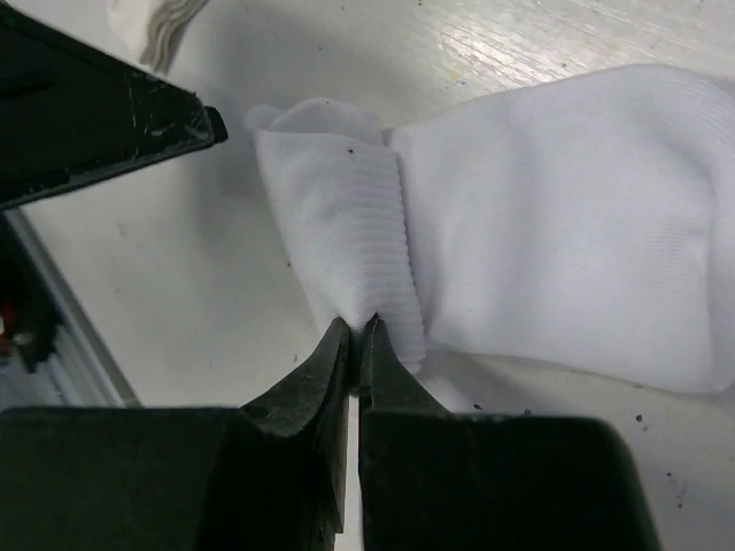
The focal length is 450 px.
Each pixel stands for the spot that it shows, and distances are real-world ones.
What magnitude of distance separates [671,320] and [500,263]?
49mm

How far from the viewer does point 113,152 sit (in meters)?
0.114

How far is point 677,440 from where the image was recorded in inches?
4.81

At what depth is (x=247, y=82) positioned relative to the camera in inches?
8.25

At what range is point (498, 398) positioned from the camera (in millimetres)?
151

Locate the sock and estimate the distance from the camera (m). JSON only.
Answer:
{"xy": [573, 219], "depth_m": 0.133}

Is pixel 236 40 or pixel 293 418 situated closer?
pixel 293 418

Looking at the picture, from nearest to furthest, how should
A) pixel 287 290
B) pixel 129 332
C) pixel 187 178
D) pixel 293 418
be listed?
pixel 293 418, pixel 287 290, pixel 187 178, pixel 129 332

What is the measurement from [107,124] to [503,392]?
13.9 cm

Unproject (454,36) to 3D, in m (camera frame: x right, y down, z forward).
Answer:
(0.026, -0.079, 0.150)

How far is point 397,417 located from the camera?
3.4cm

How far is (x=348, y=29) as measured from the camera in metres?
0.175

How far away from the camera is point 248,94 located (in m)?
0.210

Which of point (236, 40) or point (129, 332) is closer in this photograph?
point (236, 40)

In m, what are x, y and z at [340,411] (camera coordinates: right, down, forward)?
(-0.006, 0.023, 0.076)

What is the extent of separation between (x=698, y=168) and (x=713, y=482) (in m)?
0.083

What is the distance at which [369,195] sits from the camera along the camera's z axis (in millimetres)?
153

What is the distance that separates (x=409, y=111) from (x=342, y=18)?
5.0 centimetres
